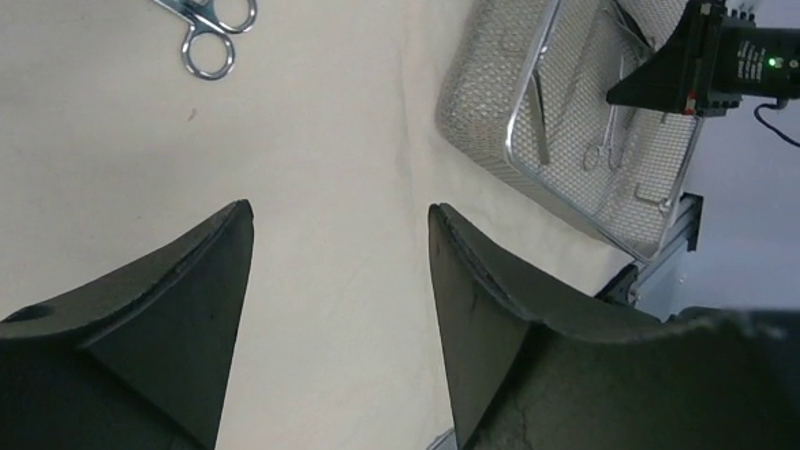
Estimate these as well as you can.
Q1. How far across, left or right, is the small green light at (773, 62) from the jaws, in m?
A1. right: 0.321m

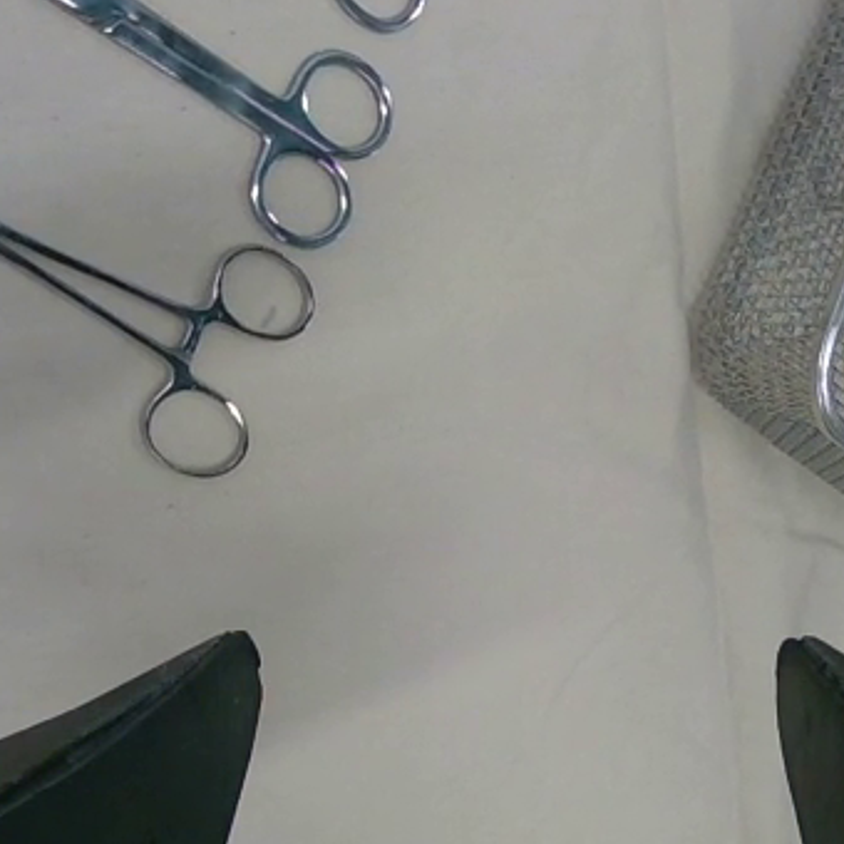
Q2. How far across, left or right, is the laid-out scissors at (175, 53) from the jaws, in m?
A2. left: 0.089m

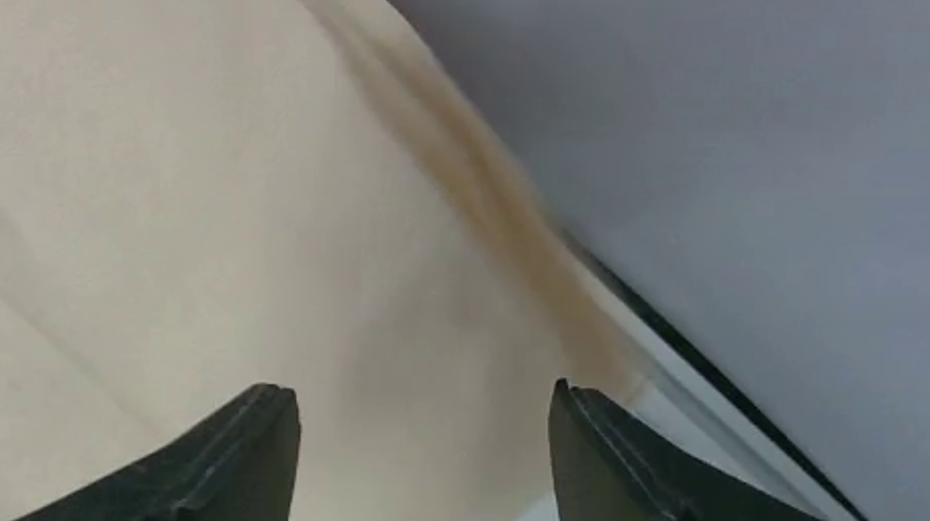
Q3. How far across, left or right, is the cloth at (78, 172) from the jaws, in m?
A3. left: 0.127m

